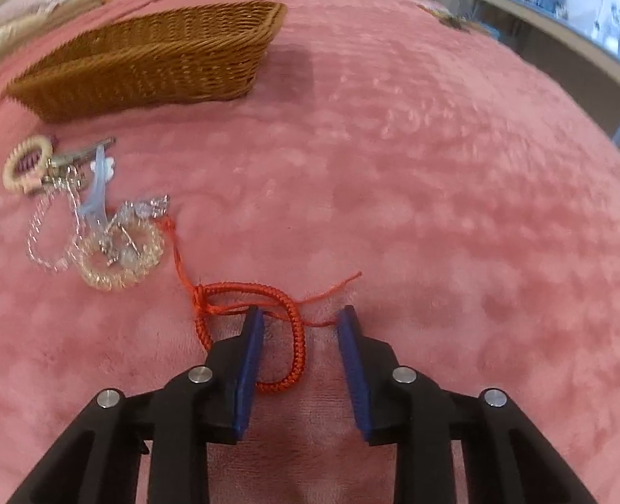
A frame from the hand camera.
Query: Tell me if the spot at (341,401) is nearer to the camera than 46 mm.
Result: No
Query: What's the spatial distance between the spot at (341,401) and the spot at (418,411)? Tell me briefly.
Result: About 47 mm apart.
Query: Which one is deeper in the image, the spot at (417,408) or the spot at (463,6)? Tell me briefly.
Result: The spot at (463,6), I'd say.
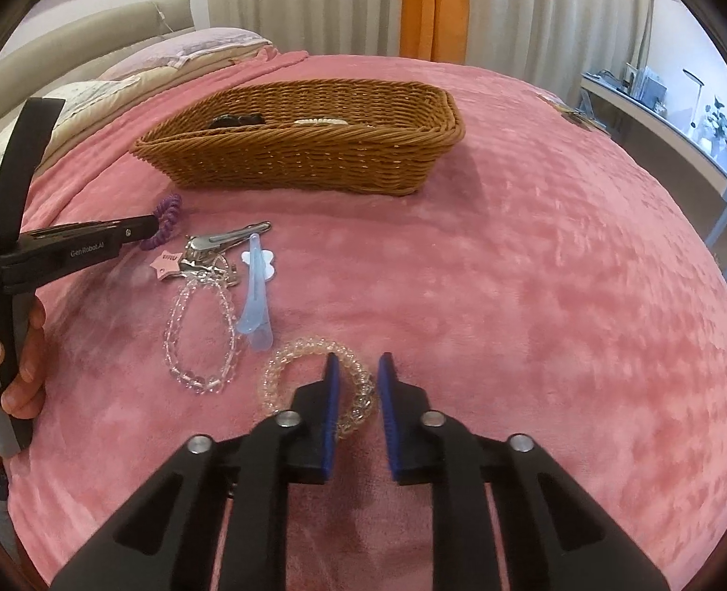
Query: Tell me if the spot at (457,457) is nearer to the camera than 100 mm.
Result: Yes
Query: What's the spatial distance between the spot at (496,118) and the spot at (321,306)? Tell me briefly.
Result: About 444 mm apart.
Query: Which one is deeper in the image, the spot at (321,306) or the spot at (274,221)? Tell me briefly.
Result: The spot at (274,221), I'd say.
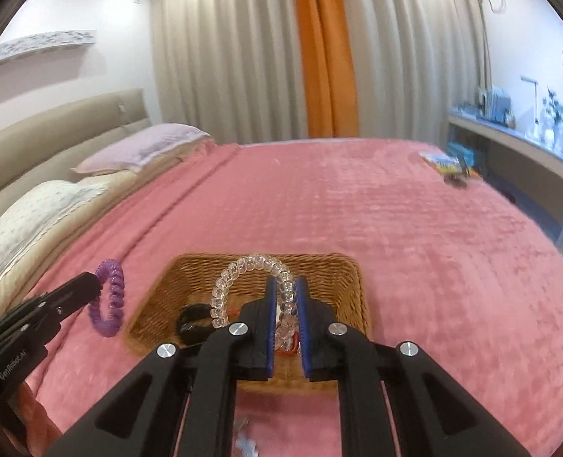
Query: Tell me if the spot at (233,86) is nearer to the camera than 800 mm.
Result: No
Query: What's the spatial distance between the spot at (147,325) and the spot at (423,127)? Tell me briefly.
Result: About 2181 mm apart.
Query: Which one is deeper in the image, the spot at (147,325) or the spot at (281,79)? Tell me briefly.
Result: The spot at (281,79), I'd say.
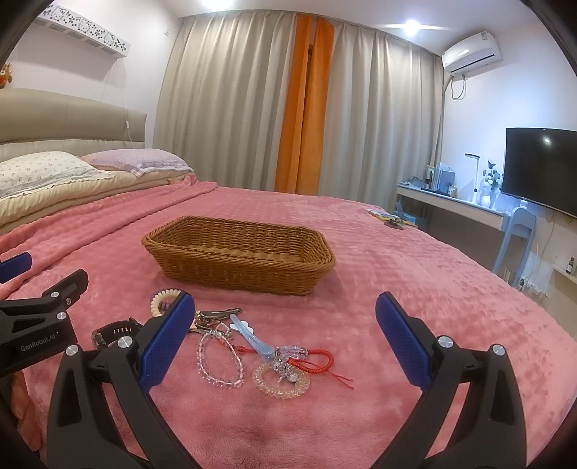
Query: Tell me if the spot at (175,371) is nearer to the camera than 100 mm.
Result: No
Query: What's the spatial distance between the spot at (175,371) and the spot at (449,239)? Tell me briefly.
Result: About 2223 mm apart.
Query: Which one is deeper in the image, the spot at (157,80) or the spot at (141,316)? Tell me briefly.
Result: The spot at (157,80), I'd say.
